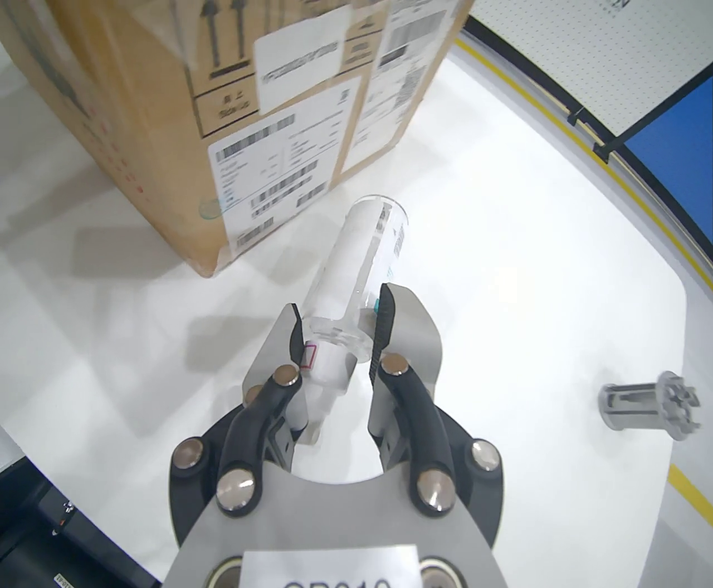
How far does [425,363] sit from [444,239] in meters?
0.20

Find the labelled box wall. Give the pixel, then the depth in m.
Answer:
(223,112), 0.098 m

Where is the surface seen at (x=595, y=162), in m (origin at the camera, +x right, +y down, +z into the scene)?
(1.656, -0.921, 1.586)

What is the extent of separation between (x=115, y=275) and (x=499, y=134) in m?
0.44

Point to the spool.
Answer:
[649, 408]

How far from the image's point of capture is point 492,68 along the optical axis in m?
1.59

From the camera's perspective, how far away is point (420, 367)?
89mm

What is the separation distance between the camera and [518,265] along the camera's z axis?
0.27 m

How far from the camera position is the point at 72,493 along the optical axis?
139 millimetres

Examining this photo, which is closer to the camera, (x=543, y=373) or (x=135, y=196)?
(x=135, y=196)

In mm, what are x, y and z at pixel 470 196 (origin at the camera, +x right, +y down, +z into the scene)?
(137, -113, 281)

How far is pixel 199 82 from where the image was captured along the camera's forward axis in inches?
3.25

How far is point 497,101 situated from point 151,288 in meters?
0.48

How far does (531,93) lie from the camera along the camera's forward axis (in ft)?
5.29

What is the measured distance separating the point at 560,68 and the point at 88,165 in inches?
95.12

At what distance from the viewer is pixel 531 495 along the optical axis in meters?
0.20

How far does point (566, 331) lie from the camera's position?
0.26 metres

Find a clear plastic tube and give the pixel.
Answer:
(362, 251)

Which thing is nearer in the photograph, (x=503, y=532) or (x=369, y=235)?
(x=369, y=235)

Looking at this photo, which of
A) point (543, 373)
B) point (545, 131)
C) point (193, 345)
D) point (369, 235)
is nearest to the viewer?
point (369, 235)
